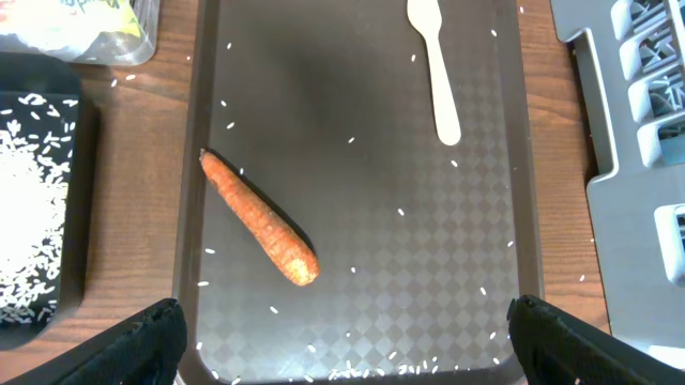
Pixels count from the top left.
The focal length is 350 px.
### Identify the one closer to the camera: the spot at (647, 227) or the spot at (528, 63). Answer in a sentence.
The closer one is the spot at (647, 227).

### Given the spot at (207, 267) and the spot at (598, 288), return the one closer to the camera. Tell me briefly.
The spot at (207, 267), I think.

### Not the pixel distance, the real one: how far is the tray at (429, 246) from the spot at (528, 63)? Tell me briefly.
About 22.4 centimeters apart.

### Find the depth of the tray at (429, 246). Tell me briefly.
About 30.1 centimeters.

### Does the spot at (650, 106) or the spot at (263, 237) sit farther from the camera? Answer in a sentence.
The spot at (650, 106) is farther.

